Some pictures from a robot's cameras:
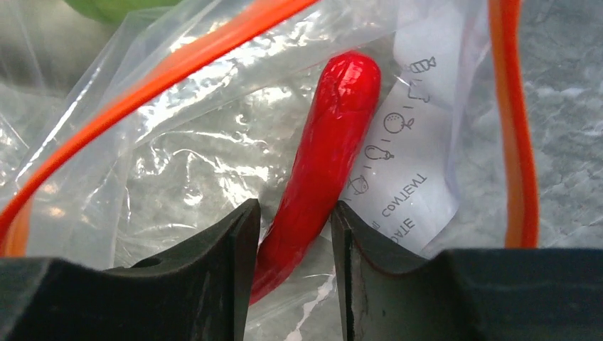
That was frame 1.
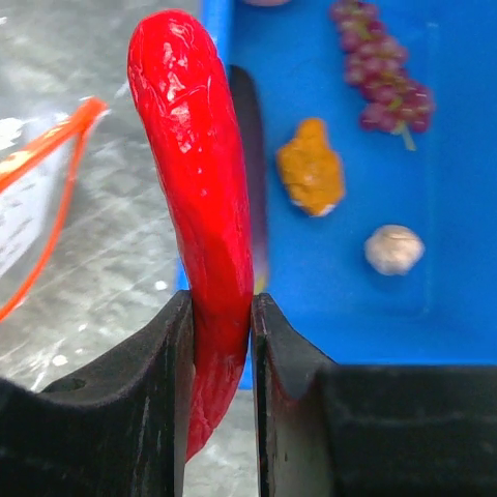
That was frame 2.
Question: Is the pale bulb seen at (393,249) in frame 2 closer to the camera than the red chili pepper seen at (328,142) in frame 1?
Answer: no

